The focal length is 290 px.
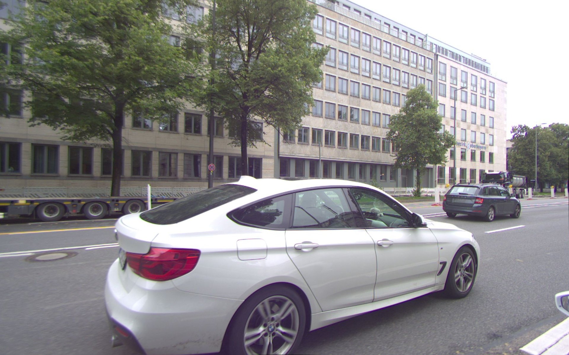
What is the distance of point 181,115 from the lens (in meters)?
24.3

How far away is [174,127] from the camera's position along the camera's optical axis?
24.1 metres

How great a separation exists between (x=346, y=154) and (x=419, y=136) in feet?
26.0

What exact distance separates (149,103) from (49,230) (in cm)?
629

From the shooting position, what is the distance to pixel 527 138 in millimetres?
71393

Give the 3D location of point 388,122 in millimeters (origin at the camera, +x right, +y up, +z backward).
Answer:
(11716, 6370, -33743)

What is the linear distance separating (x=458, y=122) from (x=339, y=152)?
85.1ft

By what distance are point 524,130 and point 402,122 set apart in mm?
60338

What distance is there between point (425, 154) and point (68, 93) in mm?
33025

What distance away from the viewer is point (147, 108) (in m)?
12.7

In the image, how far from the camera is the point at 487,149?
52.0 meters

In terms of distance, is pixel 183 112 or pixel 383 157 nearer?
pixel 183 112

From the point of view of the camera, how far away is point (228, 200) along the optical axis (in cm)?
297

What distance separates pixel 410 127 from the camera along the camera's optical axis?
3141 centimetres

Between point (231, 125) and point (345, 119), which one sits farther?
point (345, 119)

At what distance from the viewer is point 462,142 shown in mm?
47291

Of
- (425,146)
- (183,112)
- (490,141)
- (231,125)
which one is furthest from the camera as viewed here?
(490,141)

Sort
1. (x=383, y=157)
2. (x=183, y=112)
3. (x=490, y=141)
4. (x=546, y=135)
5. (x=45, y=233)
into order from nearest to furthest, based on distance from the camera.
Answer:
1. (x=45, y=233)
2. (x=183, y=112)
3. (x=383, y=157)
4. (x=490, y=141)
5. (x=546, y=135)

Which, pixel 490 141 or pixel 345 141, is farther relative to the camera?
pixel 490 141

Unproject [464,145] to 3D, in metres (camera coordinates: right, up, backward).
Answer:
(29.12, 5.36, -47.68)

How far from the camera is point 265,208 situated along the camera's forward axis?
2.27m

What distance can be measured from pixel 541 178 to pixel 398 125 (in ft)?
240

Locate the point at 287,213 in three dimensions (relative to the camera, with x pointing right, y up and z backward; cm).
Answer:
(0, -28, -258)
